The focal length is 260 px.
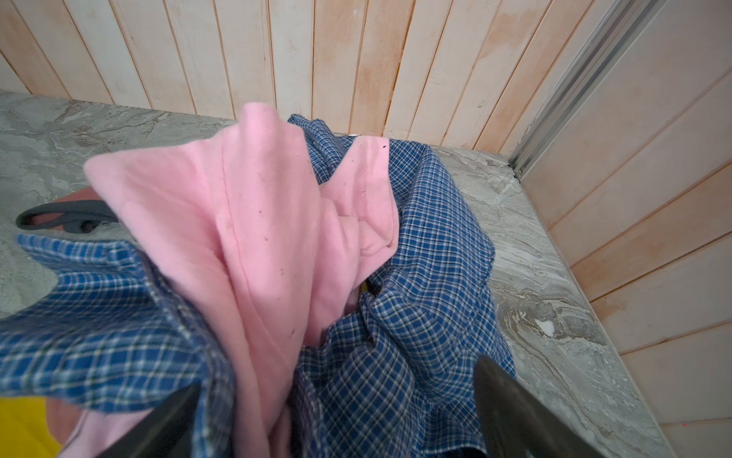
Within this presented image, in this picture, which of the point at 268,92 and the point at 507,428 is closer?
the point at 507,428

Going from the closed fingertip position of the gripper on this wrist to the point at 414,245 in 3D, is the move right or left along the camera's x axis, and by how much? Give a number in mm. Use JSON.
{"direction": "right", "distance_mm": 47}

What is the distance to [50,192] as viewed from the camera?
1.021 ft

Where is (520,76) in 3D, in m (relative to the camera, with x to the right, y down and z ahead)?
(0.283, -0.226, 0.419)

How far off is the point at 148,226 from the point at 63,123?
486 millimetres

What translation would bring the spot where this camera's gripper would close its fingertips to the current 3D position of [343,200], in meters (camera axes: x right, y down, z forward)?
(-0.003, -0.065, 0.076)

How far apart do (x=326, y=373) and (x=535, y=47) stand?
1.677 feet

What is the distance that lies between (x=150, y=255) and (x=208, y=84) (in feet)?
1.46

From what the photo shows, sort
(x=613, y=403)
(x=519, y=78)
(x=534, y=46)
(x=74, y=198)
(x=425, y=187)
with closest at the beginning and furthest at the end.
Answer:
(x=425, y=187) < (x=613, y=403) < (x=74, y=198) < (x=534, y=46) < (x=519, y=78)

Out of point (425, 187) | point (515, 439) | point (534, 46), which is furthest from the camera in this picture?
point (534, 46)

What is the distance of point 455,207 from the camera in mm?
200

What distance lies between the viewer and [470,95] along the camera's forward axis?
0.44 m

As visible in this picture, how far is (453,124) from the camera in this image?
478 millimetres

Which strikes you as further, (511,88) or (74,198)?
(511,88)

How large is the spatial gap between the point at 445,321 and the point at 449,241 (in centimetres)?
5.5

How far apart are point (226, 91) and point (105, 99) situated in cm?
21.9

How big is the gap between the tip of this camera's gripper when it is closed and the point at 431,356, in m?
0.07

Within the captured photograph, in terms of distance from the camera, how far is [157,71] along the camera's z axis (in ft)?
1.37

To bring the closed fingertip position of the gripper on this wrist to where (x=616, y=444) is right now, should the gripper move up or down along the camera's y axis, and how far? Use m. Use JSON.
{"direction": "down", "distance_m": 0.137}

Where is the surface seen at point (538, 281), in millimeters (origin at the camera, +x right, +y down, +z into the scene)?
(244, 69, 329)

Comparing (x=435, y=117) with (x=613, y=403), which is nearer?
(x=613, y=403)

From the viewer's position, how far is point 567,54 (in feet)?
1.30

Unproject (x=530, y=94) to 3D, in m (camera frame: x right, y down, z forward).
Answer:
(0.313, -0.209, 0.438)

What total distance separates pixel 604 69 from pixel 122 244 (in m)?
0.58

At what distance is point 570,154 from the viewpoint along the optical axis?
1.400 feet

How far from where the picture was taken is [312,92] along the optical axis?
0.44m

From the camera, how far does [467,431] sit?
173mm
